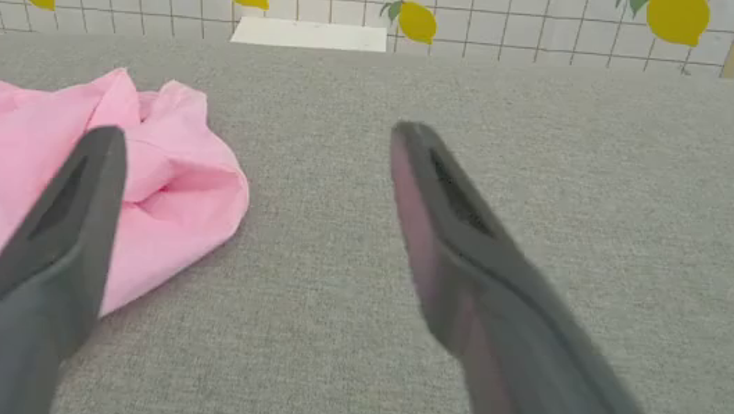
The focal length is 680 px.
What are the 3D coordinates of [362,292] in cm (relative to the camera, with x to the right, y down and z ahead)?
(-0.3, 3.5, 30.4)

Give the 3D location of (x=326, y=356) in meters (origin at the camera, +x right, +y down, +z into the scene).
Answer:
(-0.017, 0.057, 0.278)

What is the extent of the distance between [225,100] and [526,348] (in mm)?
354

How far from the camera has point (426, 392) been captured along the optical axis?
0.272 m

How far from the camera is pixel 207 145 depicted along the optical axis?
0.324 meters

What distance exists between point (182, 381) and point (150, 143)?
106mm

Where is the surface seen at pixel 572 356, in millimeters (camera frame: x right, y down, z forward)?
(22, 16, 85)

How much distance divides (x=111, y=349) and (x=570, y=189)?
23.6 centimetres

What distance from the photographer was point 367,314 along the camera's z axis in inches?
11.60

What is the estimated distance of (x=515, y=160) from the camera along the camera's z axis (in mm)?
386

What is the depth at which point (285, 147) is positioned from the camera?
37.7 cm

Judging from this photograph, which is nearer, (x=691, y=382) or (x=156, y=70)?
(x=691, y=382)

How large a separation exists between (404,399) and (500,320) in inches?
7.27

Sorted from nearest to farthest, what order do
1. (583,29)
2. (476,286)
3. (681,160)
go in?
(476,286) → (681,160) → (583,29)

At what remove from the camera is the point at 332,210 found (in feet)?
1.122

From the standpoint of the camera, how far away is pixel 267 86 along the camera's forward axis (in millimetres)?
434

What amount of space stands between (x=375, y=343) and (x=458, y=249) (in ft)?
0.622

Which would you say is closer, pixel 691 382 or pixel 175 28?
pixel 691 382

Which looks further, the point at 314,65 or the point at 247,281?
the point at 314,65

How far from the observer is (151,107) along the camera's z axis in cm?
35.0

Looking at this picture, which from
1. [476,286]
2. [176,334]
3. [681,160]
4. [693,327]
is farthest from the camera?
[681,160]

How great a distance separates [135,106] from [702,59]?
876 mm

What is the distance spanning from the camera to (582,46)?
3.258ft
